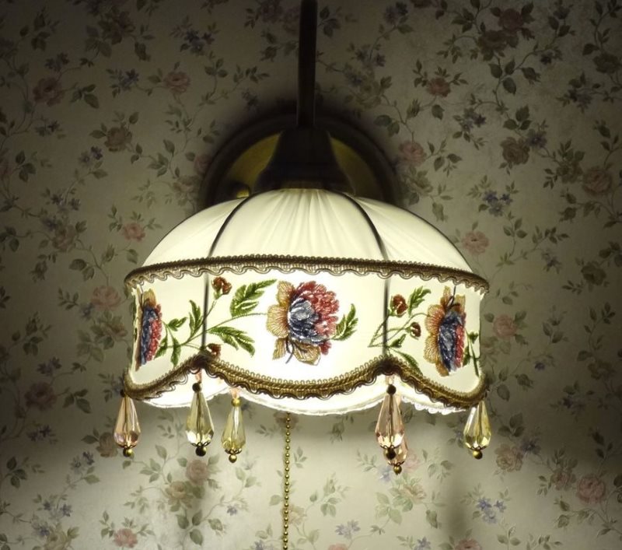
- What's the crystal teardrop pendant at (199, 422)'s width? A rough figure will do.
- 0.02 metres
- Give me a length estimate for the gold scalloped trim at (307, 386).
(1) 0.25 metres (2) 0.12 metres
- (1) 0.25 metres
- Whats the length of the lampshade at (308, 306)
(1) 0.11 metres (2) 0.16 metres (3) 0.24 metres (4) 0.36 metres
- (3) 0.24 metres
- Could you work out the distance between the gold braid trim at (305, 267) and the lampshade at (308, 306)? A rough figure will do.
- 0.03 metres
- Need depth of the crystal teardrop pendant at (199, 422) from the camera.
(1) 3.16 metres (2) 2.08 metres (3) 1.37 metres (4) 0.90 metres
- (4) 0.90 metres
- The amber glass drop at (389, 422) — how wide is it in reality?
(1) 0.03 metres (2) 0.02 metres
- (2) 0.02 metres
